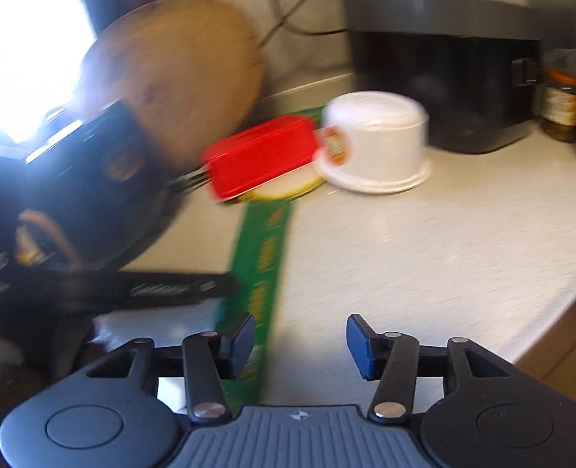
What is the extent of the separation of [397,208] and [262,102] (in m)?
0.413

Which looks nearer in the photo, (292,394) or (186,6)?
(292,394)

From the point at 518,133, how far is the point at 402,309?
370 millimetres

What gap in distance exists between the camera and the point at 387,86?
0.425 m

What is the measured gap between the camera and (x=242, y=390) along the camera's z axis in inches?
8.48

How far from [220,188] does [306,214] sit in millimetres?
117

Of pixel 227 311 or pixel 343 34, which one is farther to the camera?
pixel 343 34

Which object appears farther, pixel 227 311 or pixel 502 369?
pixel 227 311

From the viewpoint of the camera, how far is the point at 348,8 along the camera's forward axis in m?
0.409

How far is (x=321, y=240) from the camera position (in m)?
0.327

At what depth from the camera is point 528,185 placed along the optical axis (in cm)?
30.7

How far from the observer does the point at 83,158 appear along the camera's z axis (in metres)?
0.270

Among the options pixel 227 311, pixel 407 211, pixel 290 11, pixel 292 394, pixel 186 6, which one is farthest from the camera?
pixel 290 11

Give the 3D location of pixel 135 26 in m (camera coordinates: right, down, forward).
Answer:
(-0.268, -0.363, 0.396)

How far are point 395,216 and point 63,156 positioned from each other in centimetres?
37.0

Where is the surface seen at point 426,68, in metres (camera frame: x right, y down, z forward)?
(0.184, -0.228, 0.345)

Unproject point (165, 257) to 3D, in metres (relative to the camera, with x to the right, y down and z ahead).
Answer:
(-0.160, 0.029, 0.378)

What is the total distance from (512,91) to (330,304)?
377 mm

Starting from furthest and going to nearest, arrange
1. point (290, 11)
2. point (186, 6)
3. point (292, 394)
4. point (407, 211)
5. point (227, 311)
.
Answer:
1. point (290, 11)
2. point (186, 6)
3. point (407, 211)
4. point (227, 311)
5. point (292, 394)

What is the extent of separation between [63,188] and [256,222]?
230mm

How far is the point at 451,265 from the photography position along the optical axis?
25.9cm

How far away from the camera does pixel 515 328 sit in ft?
0.630

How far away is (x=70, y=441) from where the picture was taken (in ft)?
0.119
